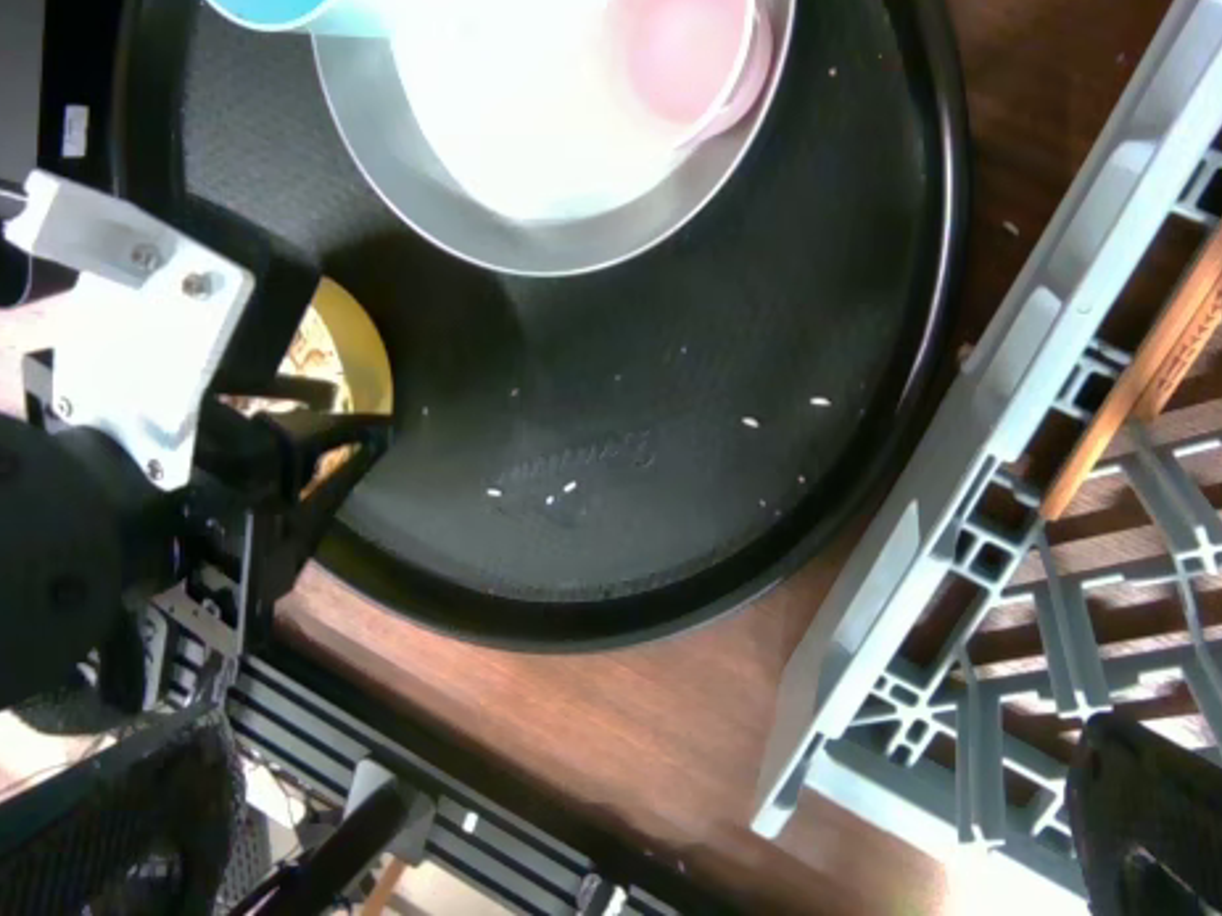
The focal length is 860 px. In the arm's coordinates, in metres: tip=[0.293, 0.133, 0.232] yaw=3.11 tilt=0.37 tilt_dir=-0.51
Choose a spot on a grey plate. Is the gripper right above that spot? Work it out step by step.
Grey plate: pixel (571, 246)
Spot straight below the gripper: (858, 372)
Offset right in the image: about -0.109 m
Offset up in the image: about 0.044 m
Image right, in the arm's axes = (cos(yaw), sin(yaw)) = (cos(3.11), sin(3.11)) = (-1.000, 0.032)
Image up, in the arm's axes = (-sin(yaw), cos(yaw)) = (-0.032, -1.000)
Move = offset right * image right + offset up * image up = -0.109 * (-1.000, 0.032) + 0.044 * (-0.032, -1.000) = (0.108, -0.047) m
Goal = tip + move = (0.293, 0.133) + (0.108, -0.047) = (0.401, 0.086) m
Distance to move = sqrt(0.108^2 + (-0.047)^2) = 0.118 m
Lined up (within 0.02 m)? 0.118 >= 0.02, so no
